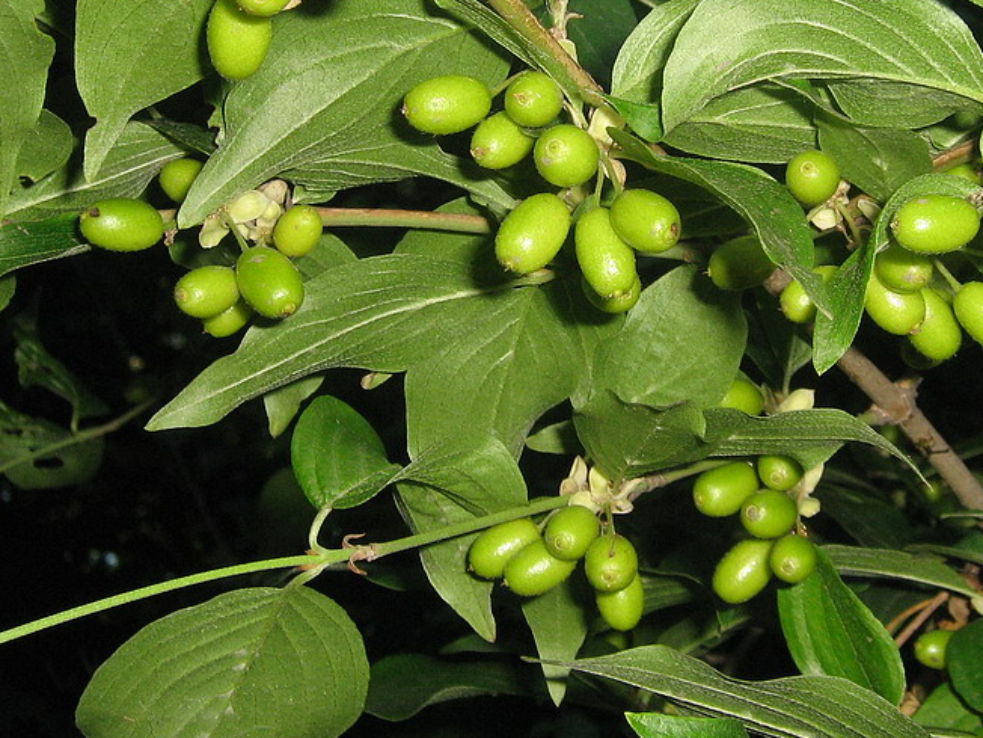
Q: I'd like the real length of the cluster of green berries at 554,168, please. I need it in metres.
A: 0.045 m
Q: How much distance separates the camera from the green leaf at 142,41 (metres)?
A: 0.287 m
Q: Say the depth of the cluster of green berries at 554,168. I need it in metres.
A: 0.284 m
